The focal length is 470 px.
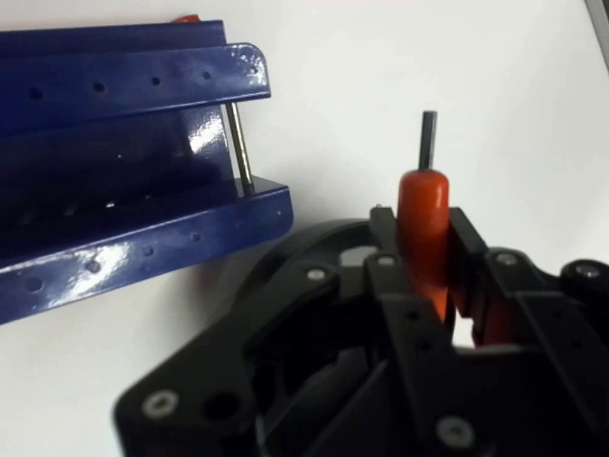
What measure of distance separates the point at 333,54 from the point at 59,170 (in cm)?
18.7

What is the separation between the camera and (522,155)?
16.94 inches

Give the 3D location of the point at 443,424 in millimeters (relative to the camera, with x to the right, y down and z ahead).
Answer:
(21, 30, 68)

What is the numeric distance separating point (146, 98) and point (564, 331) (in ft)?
0.65

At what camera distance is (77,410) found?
290 mm

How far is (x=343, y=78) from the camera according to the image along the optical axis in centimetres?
33.1

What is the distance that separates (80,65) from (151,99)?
31 millimetres

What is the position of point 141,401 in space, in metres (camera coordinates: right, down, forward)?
(-0.028, 0.029, 0.082)

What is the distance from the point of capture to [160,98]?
22.5 centimetres

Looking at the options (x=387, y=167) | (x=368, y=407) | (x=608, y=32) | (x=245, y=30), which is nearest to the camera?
(x=368, y=407)

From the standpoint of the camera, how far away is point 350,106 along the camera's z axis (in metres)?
0.34

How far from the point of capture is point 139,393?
83 mm

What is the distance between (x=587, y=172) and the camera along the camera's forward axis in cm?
48.6

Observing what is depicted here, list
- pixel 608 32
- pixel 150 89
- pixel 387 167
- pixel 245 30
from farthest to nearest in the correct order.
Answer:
pixel 608 32, pixel 387 167, pixel 245 30, pixel 150 89

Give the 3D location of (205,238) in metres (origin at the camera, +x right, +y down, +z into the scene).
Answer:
(-0.049, 0.005, 0.237)

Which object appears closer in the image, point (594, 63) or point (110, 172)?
point (110, 172)

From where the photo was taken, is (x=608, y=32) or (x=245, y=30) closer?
(x=245, y=30)

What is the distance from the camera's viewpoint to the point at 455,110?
0.38m

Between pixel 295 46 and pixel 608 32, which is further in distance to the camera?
pixel 608 32

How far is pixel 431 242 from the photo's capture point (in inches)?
5.83

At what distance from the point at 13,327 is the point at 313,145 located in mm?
208

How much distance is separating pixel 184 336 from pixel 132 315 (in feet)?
0.12

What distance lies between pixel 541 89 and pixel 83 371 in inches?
17.35
